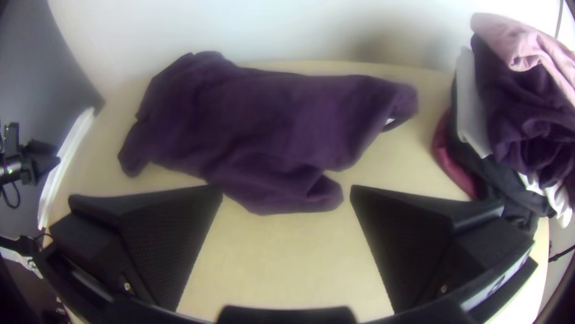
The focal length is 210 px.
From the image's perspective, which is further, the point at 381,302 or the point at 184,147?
the point at 184,147

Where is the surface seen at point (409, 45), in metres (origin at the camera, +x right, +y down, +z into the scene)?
(0.298, -0.224, 0.403)

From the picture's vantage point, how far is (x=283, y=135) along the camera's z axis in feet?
0.69

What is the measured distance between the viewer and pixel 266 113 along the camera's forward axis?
22.6 cm

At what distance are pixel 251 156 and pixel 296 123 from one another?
60mm

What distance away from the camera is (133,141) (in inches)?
11.28

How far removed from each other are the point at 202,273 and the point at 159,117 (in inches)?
9.10

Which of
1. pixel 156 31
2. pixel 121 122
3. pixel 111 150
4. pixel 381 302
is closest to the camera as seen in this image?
pixel 381 302

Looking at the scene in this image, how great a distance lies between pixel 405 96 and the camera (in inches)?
7.12

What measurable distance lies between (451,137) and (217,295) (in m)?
0.33

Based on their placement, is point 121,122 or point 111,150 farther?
point 121,122

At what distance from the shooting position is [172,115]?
0.27 meters

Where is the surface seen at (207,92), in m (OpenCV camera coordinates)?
(-0.110, -0.062, 0.261)

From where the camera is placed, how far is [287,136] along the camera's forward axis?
0.688ft

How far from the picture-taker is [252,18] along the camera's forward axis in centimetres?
45.5

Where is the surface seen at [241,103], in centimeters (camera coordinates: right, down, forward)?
(-5.5, -4.0, 23.9)

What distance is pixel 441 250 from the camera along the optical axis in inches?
1.57

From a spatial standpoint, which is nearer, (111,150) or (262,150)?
(262,150)

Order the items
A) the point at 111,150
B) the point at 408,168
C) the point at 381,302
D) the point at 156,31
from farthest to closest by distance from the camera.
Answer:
the point at 156,31
the point at 111,150
the point at 408,168
the point at 381,302

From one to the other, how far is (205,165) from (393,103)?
22.8 centimetres

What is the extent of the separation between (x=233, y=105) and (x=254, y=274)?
0.640 feet

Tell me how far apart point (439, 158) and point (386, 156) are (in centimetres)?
7.5

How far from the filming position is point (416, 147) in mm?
231
